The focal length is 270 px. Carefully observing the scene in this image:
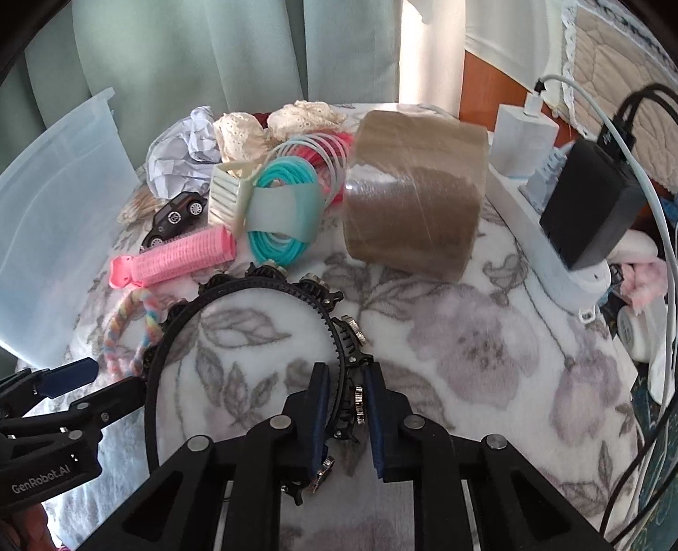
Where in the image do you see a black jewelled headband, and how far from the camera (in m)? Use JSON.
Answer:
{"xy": [266, 282], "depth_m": 0.157}

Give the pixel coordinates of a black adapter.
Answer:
[589,208]

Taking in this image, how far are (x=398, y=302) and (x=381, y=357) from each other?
0.108ft

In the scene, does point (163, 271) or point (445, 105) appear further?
point (445, 105)

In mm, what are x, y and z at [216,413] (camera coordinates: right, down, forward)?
(-63, 70, 116)

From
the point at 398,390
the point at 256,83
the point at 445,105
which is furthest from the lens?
the point at 445,105

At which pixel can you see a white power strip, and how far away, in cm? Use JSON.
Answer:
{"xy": [545, 249], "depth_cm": 13.3}

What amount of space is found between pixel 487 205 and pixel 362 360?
0.158 m

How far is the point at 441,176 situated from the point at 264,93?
34.9 cm

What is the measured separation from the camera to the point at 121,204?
259 millimetres

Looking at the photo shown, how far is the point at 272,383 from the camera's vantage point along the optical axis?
0.124m

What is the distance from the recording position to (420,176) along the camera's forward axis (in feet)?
0.323

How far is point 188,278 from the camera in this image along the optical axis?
0.581 feet

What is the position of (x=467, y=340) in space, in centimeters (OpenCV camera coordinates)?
(6.6, 3.2, 12.5)

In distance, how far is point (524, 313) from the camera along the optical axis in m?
0.129

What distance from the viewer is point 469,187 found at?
0.093m

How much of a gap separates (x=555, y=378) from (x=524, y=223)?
0.336 feet

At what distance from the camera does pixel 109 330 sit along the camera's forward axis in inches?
6.14

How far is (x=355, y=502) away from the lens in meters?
0.085

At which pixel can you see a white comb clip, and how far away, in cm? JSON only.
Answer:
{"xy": [226, 192], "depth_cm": 17.1}
